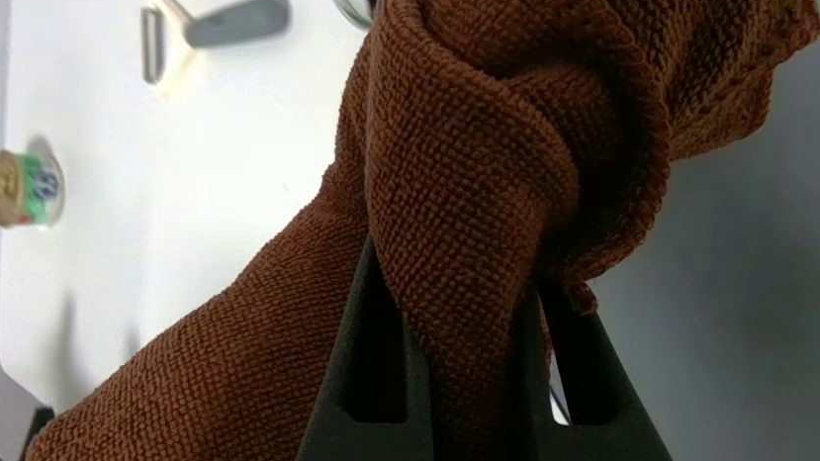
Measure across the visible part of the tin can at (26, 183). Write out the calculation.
Real size ≈ 7.1 cm
Edges: (26, 152), (26, 225)
Apparent size = 225 − 152 = 73 px
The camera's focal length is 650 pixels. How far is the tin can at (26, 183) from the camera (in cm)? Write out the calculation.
Distance = focal length × real size ÷ apparent size = 650 × 7.1 ÷ 73 = 63.2 cm
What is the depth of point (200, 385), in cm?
11.6
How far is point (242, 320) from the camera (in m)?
0.121
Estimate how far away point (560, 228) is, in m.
0.108
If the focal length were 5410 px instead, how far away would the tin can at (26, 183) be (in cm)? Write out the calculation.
Distance = focal length × real size ÷ apparent size = 5410 × 7.1 ÷ 73 = 526.2 cm
